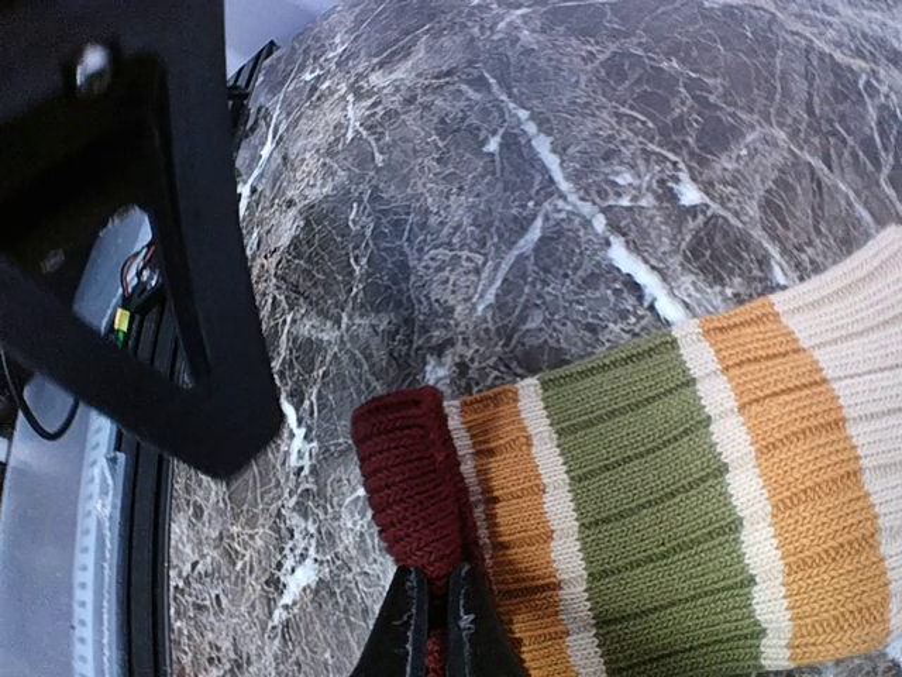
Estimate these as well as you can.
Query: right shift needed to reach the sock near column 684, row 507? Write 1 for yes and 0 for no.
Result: 1
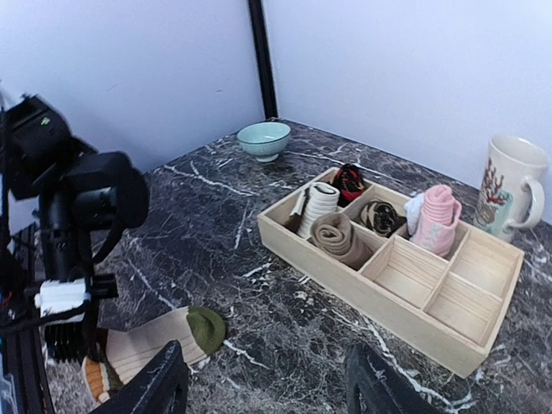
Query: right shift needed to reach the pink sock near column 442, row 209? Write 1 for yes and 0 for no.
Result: 1
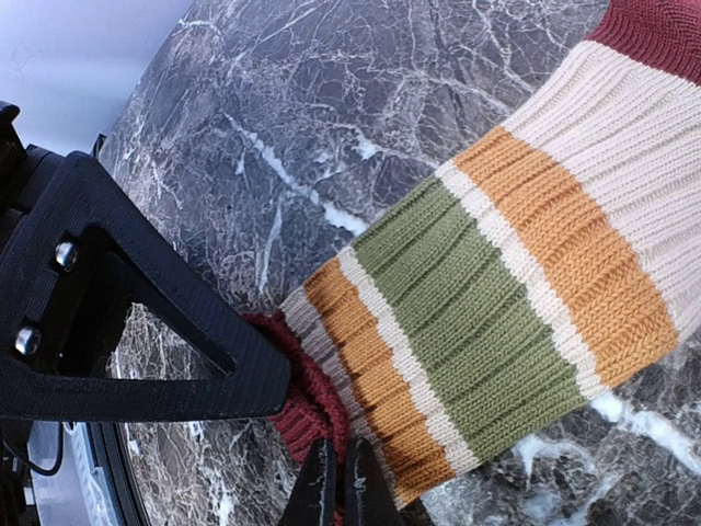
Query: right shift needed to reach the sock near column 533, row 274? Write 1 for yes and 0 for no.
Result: 1
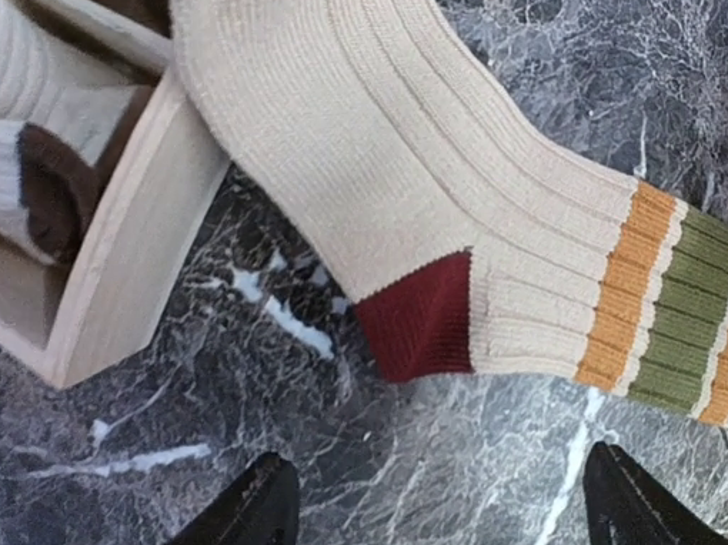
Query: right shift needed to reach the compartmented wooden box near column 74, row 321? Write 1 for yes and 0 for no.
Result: 0
